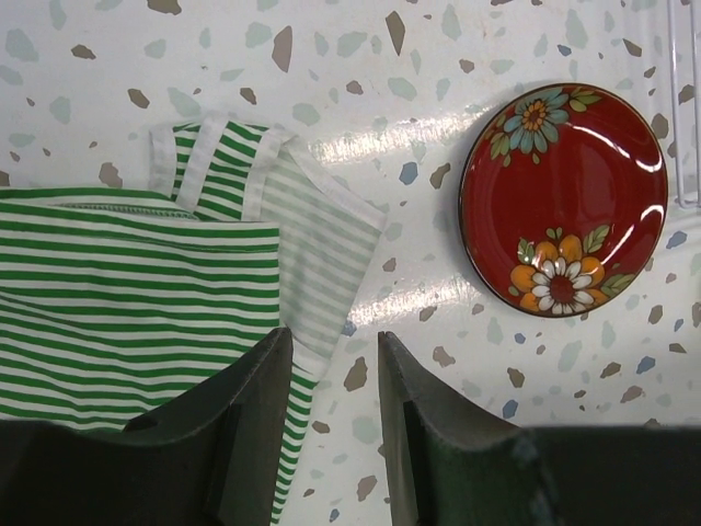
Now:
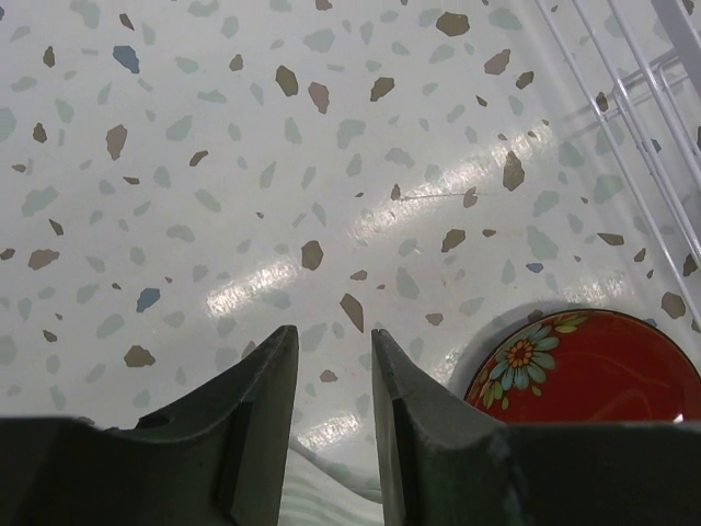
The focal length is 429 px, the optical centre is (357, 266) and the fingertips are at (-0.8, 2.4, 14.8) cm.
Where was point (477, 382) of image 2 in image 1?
[493, 125]
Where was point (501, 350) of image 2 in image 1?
[521, 101]
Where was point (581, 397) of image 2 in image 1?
[569, 177]
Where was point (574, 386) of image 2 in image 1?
[566, 165]
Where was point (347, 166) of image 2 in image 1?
out of view
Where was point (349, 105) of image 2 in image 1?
out of view
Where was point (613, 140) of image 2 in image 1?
out of view
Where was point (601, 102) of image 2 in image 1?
out of view
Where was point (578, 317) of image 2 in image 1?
[593, 94]
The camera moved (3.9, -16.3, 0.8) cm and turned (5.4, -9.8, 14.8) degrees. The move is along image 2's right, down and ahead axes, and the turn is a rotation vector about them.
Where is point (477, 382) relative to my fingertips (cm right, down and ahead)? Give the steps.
Same point in image 1: (493, 125)
Lens distortion: small
With the camera's turn undone = (493, 125) rotated by (-5.4, 9.8, -14.8) degrees = (535, 121)
Disparity in y = 121 - 382 = -261 px
Pixels from centre = 121 - 266 = -145 px
Depth = (focal length * move down - pixels from centre * move ahead) / disparity = (429 * (-16.3) - (-145) * 0.8) / (-261) = (-6992.7 - (-116)) / (-261) = -6876.7 / (-261) = 26.3 cm
Right of the camera = (x - centre x) * depth / focal length = (477 - 357) * 26.3 / 429 = 7.4 cm
Down from the camera = (y - centre y) * depth / focal length = (382 - 266) * 26.3 / 429 = 7.1 cm
Offset = (right, down, depth) - fingertips = (7.4, 7.1, 26.3) - (-0.8, 2.4, 14.8) = (8.2, 4.7, 11.5) cm
Between the fingers? no
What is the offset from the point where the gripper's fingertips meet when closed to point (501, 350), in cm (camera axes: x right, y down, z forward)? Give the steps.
Same point in image 1: (521, 101)
Lens distortion: small
With the camera's turn undone = (521, 101) rotated by (-5.4, 9.8, -14.8) degrees = (557, 88)
Disparity in y = 88 - 350 = -262 px
Pixels from centre = 88 - 266 = -178 px
Depth = (focal length * move down - pixels from centre * move ahead) / disparity = (429 * (-16.3) - (-178) * 0.8) / (-262) = (-6992.7 - (-142.4)) / (-262) = -6850.3 / (-262) = 26.1 cm
Right of the camera = (x - centre x) * depth / focal length = (501 - 357) * 26.1 / 429 = 8.8 cm
Down from the camera = (y - centre y) * depth / focal length = (350 - 266) * 26.1 / 429 = 5.1 cm
Offset = (right, down, depth) - fingertips = (8.8, 5.1, 26.1) - (-0.8, 2.4, 14.8) = (9.6, 2.7, 11.3) cm
Between the fingers? no
